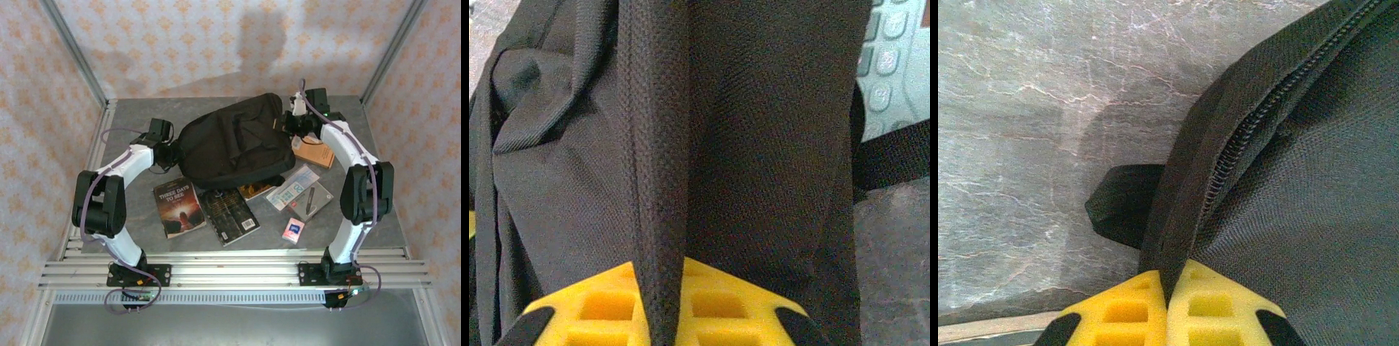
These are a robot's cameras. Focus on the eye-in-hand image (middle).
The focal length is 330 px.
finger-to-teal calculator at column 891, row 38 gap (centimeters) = 22
